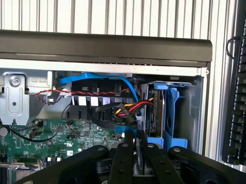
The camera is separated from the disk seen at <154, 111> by 201 millimeters.
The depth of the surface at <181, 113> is 246 millimeters.
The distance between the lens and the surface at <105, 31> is 357 millimeters.
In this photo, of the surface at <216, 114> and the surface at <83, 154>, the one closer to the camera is the surface at <83, 154>.
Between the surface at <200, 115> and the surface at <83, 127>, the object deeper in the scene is the surface at <83, 127>.
